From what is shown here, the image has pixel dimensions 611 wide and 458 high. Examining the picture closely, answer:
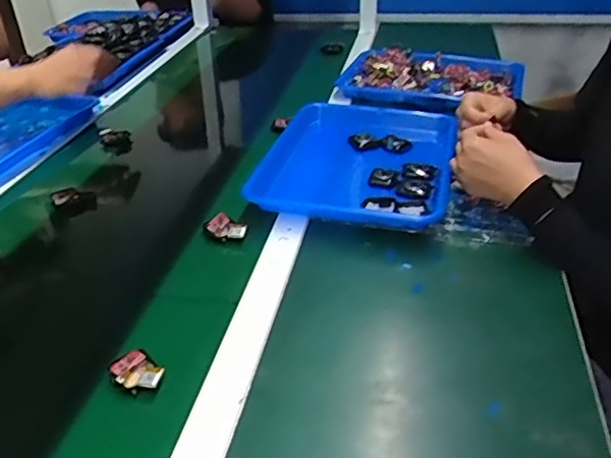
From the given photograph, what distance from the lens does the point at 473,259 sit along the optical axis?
707 mm

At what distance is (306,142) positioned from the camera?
0.93 m

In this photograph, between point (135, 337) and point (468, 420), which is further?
point (135, 337)

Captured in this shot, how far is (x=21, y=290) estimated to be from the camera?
1383 mm

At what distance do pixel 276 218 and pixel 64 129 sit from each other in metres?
0.48

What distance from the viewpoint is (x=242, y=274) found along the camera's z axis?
0.68 meters

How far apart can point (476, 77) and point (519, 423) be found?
766mm

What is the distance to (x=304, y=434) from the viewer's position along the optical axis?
1.629ft

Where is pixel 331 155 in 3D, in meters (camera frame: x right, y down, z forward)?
(0.038, -0.109, 0.892)

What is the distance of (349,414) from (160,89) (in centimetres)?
167.5

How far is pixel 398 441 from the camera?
0.48 metres

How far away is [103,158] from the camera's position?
0.97m

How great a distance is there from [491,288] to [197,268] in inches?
12.95

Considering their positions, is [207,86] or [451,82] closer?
[451,82]

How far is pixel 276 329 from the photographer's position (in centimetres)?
59.2

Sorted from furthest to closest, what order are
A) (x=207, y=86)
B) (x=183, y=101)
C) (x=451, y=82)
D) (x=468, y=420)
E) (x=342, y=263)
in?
(x=183, y=101) > (x=207, y=86) > (x=451, y=82) > (x=342, y=263) > (x=468, y=420)

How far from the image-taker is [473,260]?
0.71 meters

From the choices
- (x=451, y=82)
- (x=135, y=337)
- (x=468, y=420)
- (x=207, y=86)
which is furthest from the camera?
(x=207, y=86)

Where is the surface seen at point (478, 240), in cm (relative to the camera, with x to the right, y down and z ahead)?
(20.7, 1.4, 72.4)

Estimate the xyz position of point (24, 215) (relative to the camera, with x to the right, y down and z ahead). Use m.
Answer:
(-0.634, -0.031, 1.368)

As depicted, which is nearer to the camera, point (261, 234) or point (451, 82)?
point (261, 234)

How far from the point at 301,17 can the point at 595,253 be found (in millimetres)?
1526

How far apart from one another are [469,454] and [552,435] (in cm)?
7.4
